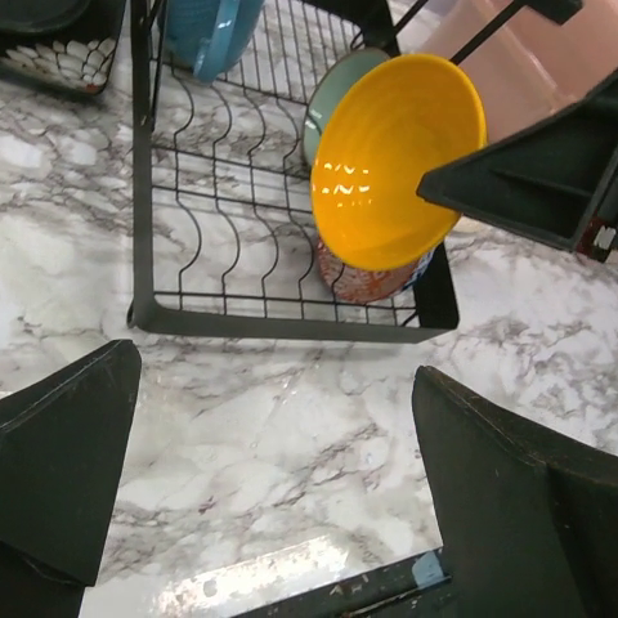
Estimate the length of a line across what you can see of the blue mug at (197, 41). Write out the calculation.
Physical size ≈ 7.4 cm
Edges: (165, 41), (249, 41)
Size in pixels = 249 - 165 = 84 px
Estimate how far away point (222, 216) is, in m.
0.451
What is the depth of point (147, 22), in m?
0.403
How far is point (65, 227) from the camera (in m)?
0.377
